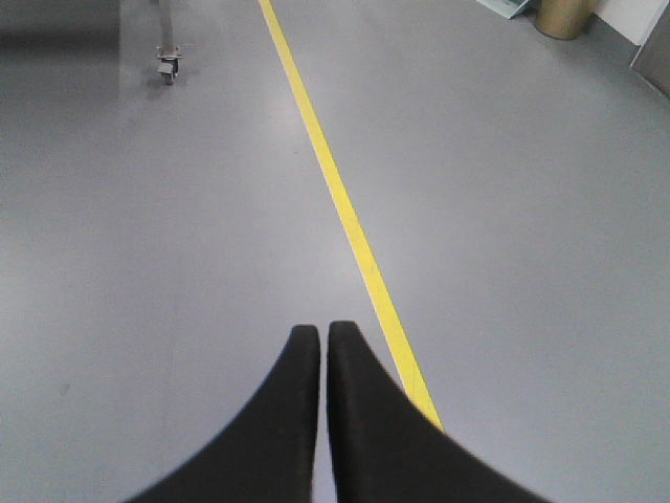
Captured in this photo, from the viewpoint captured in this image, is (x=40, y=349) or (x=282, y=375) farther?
(x=40, y=349)

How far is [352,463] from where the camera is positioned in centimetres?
6.6

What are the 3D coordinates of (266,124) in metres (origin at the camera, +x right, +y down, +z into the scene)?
(-0.199, -0.369, 1.825)

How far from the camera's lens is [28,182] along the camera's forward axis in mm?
1481

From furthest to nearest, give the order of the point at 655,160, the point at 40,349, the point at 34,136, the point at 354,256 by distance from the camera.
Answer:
1. the point at 655,160
2. the point at 34,136
3. the point at 354,256
4. the point at 40,349

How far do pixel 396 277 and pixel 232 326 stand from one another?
47.0 centimetres

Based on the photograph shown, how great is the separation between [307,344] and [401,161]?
1733 mm

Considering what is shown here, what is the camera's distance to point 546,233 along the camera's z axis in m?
1.653

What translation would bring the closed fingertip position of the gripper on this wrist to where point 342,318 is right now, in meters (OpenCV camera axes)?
(0.051, 0.198, 1.200)

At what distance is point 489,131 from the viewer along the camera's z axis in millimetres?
1999

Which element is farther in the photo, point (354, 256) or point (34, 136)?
point (34, 136)

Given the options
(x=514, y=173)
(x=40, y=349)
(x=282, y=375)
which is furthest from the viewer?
(x=514, y=173)

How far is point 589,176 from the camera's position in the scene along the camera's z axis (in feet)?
6.227

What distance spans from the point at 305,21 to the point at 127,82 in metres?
0.917

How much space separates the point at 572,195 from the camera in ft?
5.914

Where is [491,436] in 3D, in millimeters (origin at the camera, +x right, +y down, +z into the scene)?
(379, 466, 1170)

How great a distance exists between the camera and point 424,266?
148.0 centimetres

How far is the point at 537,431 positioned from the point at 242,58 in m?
1.683

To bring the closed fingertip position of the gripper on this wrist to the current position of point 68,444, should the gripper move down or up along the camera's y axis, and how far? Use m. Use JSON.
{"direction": "down", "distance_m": 0.398}

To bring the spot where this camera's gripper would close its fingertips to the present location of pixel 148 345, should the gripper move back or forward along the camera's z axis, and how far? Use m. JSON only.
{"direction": "forward", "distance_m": 1.076}

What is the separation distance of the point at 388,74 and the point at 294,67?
398 millimetres

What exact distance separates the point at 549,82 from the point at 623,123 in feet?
1.180

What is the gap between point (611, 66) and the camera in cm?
254.1

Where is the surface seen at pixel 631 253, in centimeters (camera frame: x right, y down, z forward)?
(97.8, 7.7, 165.0)

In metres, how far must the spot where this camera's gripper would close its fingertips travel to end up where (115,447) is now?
1.089

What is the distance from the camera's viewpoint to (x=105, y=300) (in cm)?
126.1
